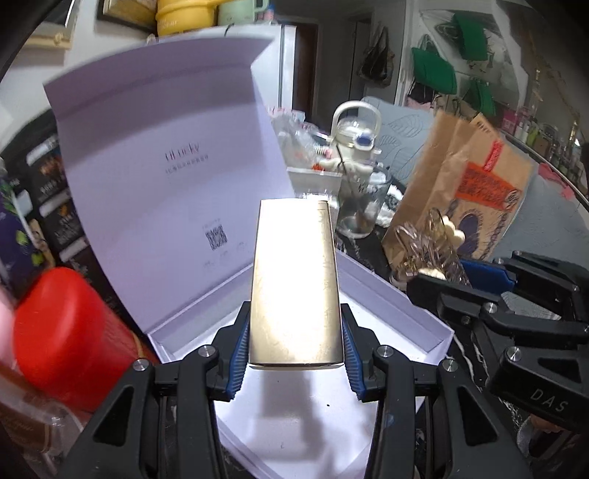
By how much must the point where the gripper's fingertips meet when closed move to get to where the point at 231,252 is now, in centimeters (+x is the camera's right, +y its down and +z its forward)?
(-6.2, -3.2, 9.2)

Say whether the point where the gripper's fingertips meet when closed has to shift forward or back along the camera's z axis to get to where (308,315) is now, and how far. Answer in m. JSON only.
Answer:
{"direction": "back", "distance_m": 0.029}

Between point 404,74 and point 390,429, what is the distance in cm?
201.3

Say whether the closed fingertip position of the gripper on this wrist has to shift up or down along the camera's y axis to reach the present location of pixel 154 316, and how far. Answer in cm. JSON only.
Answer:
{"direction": "down", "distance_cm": 2.7}

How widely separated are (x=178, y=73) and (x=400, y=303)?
0.337 metres

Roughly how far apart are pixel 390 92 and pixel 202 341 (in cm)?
213.8

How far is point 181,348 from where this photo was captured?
0.212m

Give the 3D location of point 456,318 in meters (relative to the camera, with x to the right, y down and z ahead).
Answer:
(0.073, 0.031, 0.079)

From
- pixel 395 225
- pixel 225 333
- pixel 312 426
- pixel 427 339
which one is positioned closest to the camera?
pixel 225 333

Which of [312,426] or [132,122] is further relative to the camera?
[312,426]

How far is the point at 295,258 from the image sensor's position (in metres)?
0.118

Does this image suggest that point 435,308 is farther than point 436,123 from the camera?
No

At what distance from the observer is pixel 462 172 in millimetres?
166

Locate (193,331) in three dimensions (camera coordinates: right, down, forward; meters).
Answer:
(-0.108, 0.088, 0.216)

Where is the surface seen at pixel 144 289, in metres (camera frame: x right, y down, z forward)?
(-0.131, 0.035, 0.167)

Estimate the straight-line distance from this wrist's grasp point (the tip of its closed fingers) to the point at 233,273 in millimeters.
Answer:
115

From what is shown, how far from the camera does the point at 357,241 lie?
1.191ft

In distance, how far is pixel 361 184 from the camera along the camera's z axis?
36.9 cm

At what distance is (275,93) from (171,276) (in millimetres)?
812

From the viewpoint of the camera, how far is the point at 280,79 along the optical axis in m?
0.674

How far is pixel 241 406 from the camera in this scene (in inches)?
7.02

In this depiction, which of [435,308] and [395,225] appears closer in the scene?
[435,308]

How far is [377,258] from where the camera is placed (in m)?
0.337

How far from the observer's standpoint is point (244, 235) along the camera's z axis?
0.230m

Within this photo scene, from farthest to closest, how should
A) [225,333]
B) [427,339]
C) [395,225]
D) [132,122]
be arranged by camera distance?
[395,225] → [427,339] → [132,122] → [225,333]

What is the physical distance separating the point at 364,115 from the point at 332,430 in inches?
34.96

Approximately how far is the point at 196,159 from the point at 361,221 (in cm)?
27.5
